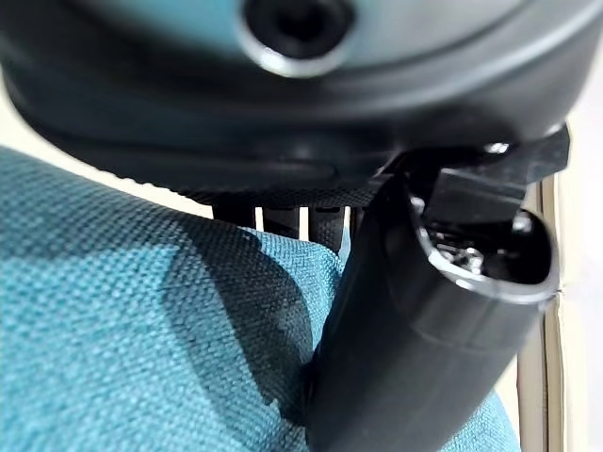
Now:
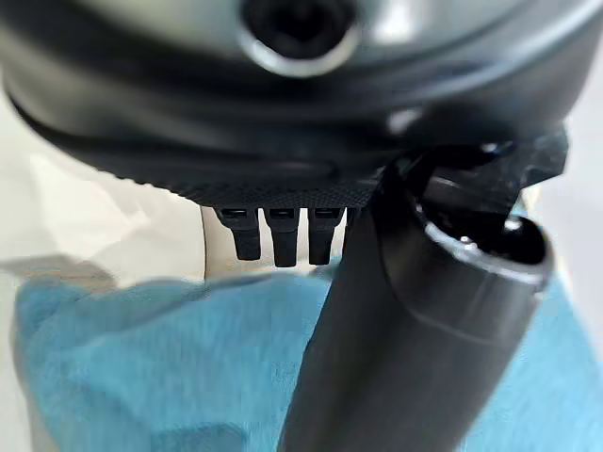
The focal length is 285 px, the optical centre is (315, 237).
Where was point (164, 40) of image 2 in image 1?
on the gripper
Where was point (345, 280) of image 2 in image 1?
on the gripper
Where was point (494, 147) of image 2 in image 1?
on the gripper
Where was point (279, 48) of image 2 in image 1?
on the gripper
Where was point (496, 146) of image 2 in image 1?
on the gripper
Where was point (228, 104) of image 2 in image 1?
on the gripper
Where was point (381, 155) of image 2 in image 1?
on the gripper
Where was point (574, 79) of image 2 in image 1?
on the gripper
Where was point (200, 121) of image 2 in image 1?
on the gripper
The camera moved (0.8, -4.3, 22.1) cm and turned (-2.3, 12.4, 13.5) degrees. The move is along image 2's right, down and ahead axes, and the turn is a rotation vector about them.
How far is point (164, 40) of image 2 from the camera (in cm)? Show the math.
Match in image 1: it moves with the camera, so can't triangulate
Depth ~ 4.0 cm
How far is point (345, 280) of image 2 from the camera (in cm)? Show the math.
Match in image 1: it moves with the camera, so can't triangulate
Depth ~ 7.3 cm
